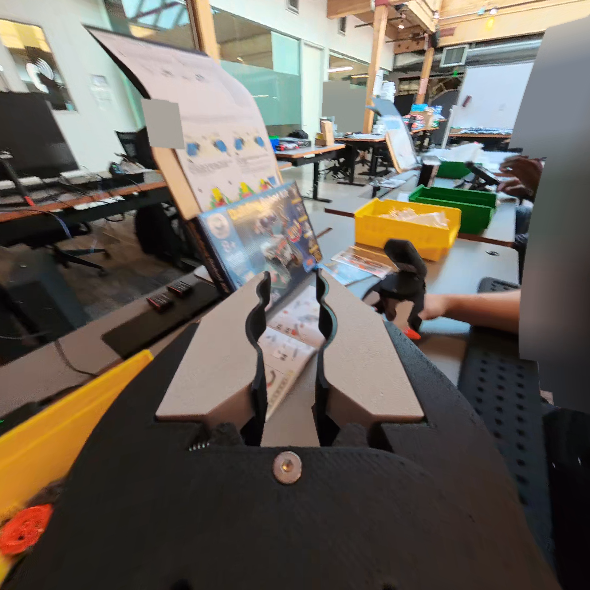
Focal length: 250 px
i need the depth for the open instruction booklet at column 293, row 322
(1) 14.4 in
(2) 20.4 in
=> 2
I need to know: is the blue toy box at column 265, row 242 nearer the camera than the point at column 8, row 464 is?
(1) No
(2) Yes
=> 1
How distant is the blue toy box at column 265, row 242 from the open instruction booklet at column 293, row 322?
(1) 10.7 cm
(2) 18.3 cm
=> 2
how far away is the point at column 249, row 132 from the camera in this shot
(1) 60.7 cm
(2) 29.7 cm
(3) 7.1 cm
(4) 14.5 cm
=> 1
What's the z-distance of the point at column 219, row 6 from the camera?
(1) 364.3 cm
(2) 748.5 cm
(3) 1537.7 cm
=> 1
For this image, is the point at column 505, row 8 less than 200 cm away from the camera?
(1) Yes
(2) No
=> 2
